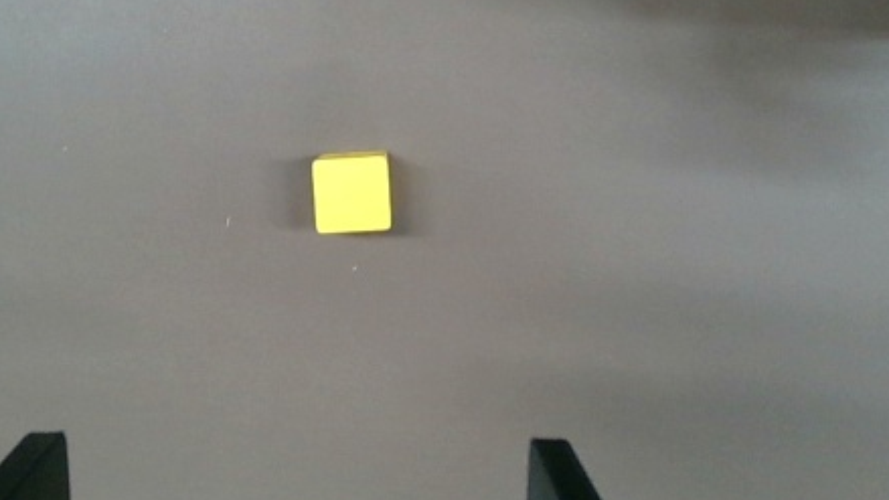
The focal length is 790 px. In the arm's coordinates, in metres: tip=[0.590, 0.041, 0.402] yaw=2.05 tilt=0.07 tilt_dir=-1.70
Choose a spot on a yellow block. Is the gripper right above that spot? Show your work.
Yellow block: pixel (349, 181)
Going straight down, the gripper lands at: (367, 222)
Offset right in the picture: about -0.011 m
Offset up in the picture: about 0.027 m
Picture right, in the arm's axes = (cos(yaw), sin(yaw)) = (cos(2.05), sin(2.05)) = (-0.461, 0.887)
Picture up, in the arm's axes = (-sin(yaw), cos(yaw)) = (-0.887, -0.461)
Move = offset right * picture right + offset up * picture up = -0.011 * (-0.461, 0.887) + 0.027 * (-0.887, -0.461) = (-0.019, -0.022) m
Goal = tip + move = (0.590, 0.041) + (-0.019, -0.022) = (0.571, 0.019) m
Distance to move = sqrt((-0.019)^2 + (-0.022)^2) = 0.029 m
Lined up (within 0.02 m)? 0.029 >= 0.02, so no
